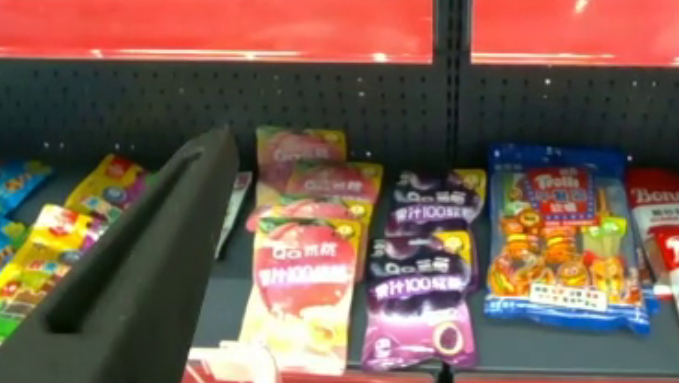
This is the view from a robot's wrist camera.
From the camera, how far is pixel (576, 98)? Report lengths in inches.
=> 25.8 in.
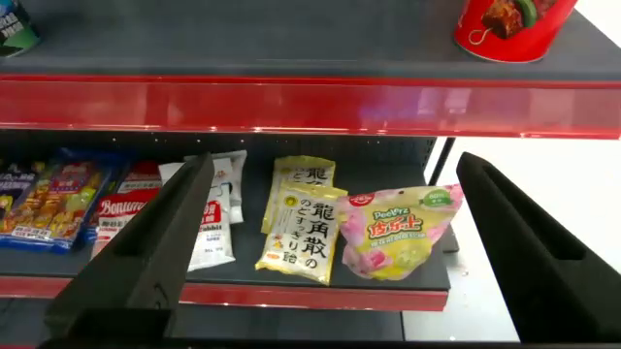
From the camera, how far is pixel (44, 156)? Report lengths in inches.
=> 28.8 in.
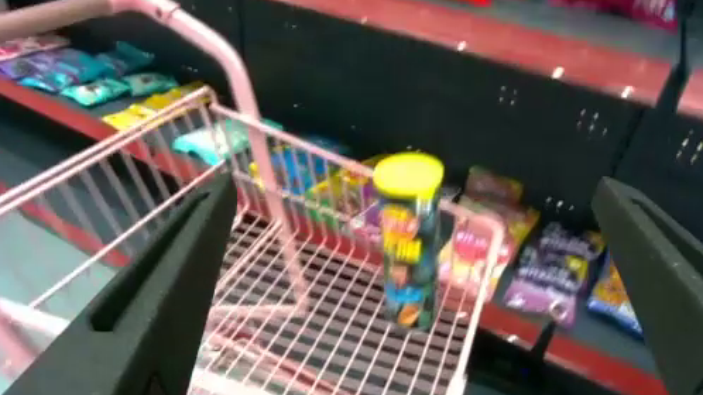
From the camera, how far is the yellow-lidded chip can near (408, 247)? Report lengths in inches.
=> 18.5 in.
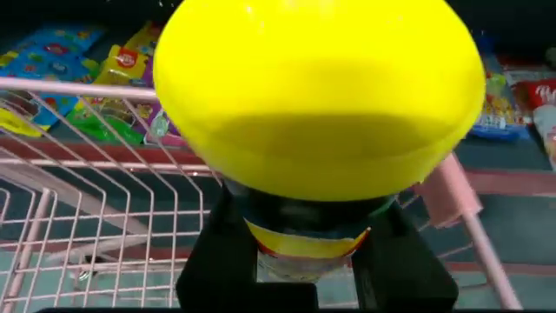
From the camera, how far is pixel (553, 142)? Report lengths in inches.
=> 17.4 in.
